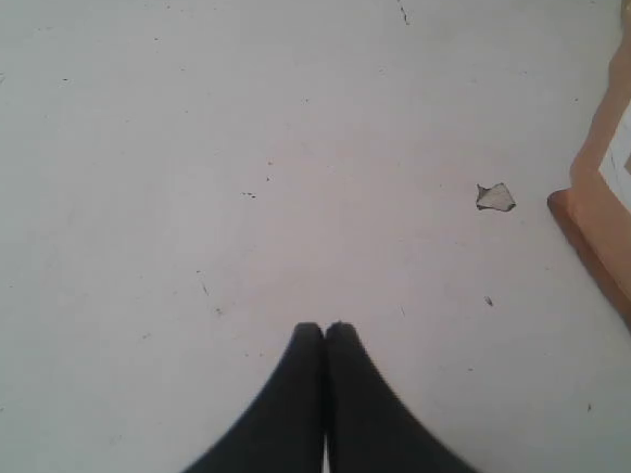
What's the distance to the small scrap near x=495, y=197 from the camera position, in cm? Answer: Somewhere near 27.7 cm.
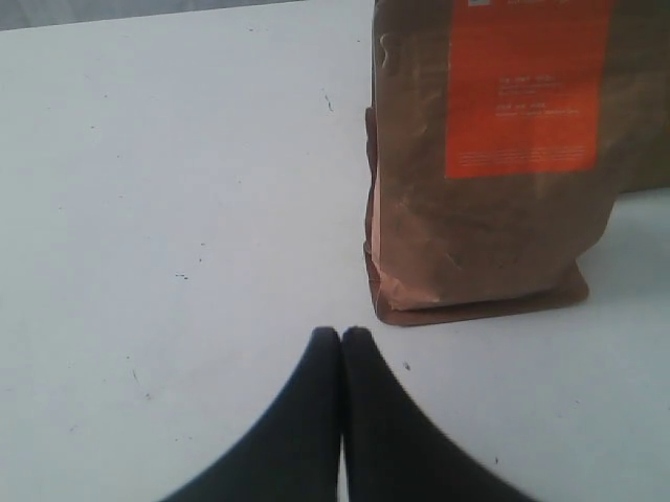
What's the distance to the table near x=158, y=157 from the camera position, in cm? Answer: Somewhere near 40.1 cm.
